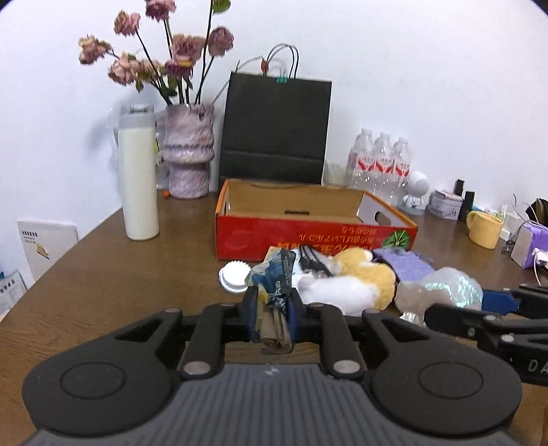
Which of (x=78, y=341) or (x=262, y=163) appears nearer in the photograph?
(x=78, y=341)

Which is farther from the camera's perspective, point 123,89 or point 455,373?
point 123,89

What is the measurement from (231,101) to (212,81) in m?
0.141

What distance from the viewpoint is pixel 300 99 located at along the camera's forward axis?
550 mm

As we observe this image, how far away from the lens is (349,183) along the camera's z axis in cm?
70.5

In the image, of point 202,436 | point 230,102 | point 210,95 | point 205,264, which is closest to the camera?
point 202,436

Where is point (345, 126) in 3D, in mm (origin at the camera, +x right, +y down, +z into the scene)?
(207, -301, 676)

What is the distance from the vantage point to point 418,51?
22.34 inches

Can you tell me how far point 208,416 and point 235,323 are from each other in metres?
0.053

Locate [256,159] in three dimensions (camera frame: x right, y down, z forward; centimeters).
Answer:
(-4.0, -17.0, 59.8)

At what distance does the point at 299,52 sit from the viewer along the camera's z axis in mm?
583

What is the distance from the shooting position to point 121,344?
0.205 feet

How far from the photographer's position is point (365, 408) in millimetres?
43

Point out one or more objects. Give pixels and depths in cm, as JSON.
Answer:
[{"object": "open red cardboard box", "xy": [308, 237], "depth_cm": 36.6}, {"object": "white figurine", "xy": [415, 192], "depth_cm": 69.8}, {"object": "black paper bag", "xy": [274, 127], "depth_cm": 57.4}, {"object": "white round cap", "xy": [235, 276], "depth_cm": 30.3}, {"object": "wooden desk", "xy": [120, 274], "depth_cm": 30.5}, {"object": "cream bottle", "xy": [139, 178], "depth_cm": 36.2}]

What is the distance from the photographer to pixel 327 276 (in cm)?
28.2

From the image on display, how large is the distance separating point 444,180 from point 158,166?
931 millimetres

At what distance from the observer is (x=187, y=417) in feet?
0.133

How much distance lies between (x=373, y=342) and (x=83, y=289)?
34.1 cm
